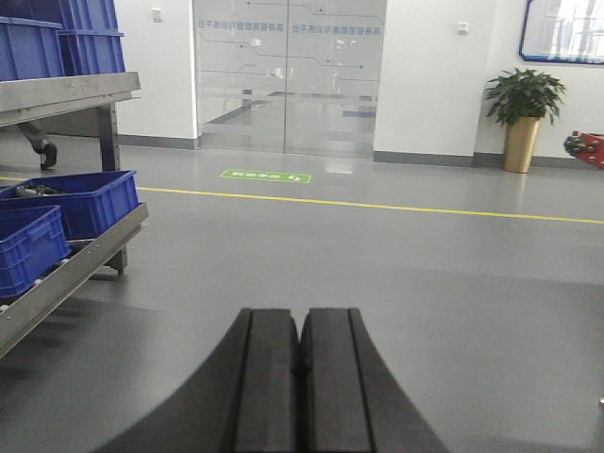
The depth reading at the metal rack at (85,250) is 1.54 meters.
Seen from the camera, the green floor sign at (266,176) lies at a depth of 3.84 meters.
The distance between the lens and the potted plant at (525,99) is 4.06 meters.
